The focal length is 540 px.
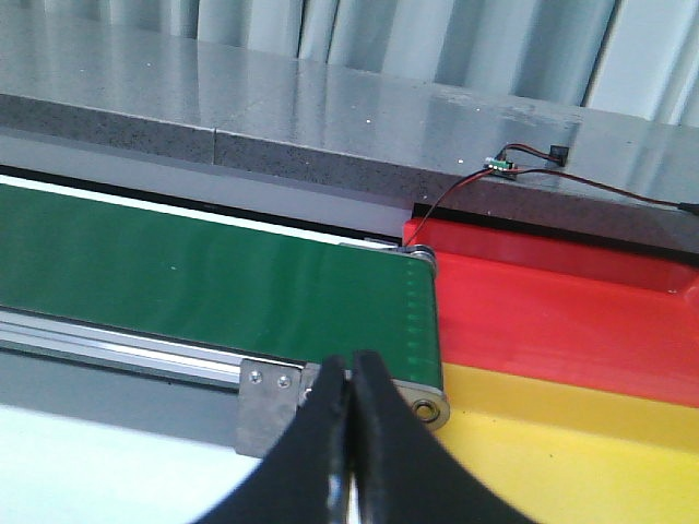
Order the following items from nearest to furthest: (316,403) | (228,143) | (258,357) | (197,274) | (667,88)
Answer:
1. (316,403)
2. (258,357)
3. (197,274)
4. (228,143)
5. (667,88)

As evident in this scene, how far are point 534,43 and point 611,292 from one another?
2.182ft

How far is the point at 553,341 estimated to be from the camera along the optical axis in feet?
1.537

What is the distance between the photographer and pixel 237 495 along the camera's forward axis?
67 mm

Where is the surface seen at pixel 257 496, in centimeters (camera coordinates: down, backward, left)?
(3.0, -6.6, 1.1)

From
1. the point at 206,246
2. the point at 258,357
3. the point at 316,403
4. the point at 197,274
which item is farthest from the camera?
the point at 206,246

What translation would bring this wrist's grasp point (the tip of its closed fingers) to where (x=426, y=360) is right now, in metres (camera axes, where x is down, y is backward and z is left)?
(0.032, -0.193, -0.043)

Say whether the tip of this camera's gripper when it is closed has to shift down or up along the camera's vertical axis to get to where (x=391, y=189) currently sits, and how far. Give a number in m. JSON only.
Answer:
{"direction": "up", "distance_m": 0.095}

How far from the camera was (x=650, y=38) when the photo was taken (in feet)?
3.329

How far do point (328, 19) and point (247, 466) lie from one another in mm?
952

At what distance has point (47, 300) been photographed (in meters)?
0.308

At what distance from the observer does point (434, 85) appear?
1.051 m

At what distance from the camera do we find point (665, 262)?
0.572m

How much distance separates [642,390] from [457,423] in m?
0.169

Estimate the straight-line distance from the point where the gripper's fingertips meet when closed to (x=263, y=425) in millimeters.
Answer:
208

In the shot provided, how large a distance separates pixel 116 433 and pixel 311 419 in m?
0.280

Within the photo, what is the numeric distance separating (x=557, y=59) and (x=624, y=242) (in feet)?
2.093

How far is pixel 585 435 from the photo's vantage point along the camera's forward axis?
370 millimetres

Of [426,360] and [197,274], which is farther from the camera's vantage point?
[197,274]

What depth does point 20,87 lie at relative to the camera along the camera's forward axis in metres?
0.594

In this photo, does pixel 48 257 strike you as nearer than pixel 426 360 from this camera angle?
No

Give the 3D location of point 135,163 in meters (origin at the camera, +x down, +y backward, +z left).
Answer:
(-0.095, -0.597, 0.232)

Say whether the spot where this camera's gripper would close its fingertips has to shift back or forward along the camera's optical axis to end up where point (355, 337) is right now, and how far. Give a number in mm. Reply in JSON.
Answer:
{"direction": "forward", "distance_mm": 202}

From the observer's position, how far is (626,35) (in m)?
1.018

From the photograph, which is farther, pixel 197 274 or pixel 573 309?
pixel 573 309

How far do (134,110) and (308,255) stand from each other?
0.309 metres

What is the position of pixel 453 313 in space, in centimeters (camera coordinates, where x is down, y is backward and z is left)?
(5.8, -48.7, -9.7)
